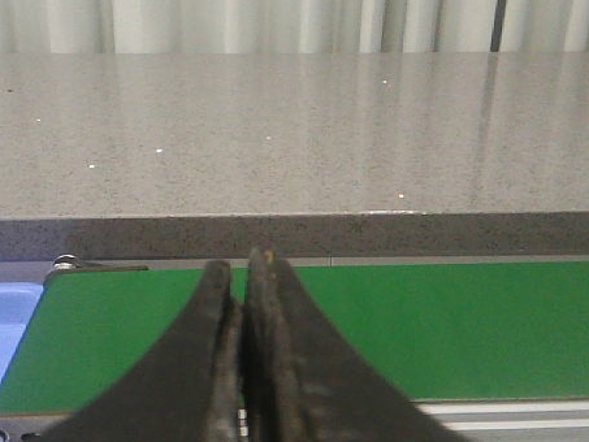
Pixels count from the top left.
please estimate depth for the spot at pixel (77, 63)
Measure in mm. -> 1034 mm.
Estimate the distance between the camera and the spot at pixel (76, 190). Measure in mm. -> 574 mm.
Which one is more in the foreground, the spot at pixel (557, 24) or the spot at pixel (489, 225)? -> The spot at pixel (489, 225).
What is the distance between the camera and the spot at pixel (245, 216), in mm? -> 541 mm.
